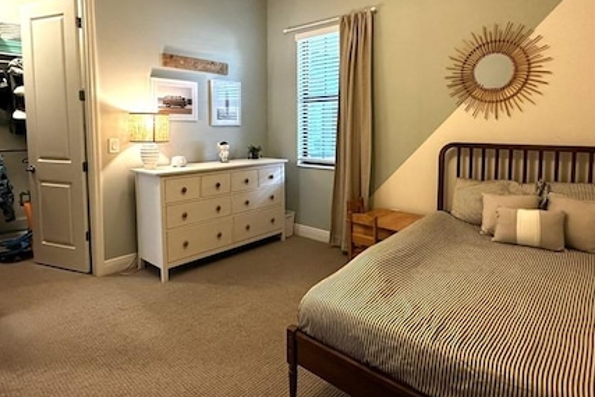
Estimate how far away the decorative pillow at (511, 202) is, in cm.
233.0
